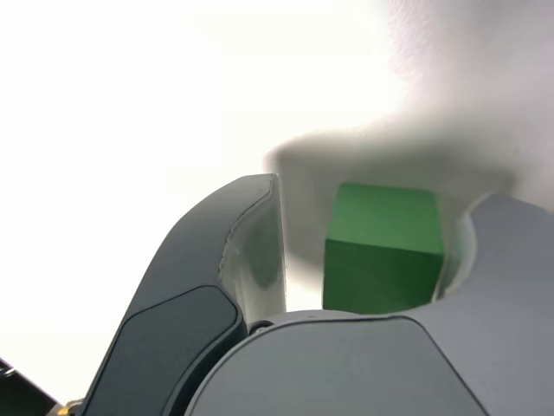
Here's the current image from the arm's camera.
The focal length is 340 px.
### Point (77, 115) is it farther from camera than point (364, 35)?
Yes.

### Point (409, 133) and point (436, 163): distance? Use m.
About 0.017 meters.

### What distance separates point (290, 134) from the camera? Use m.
About 0.142 meters.

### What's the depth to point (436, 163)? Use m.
About 0.132 meters.

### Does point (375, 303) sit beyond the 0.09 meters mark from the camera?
Yes.

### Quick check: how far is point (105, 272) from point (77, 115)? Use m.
About 0.122 meters.

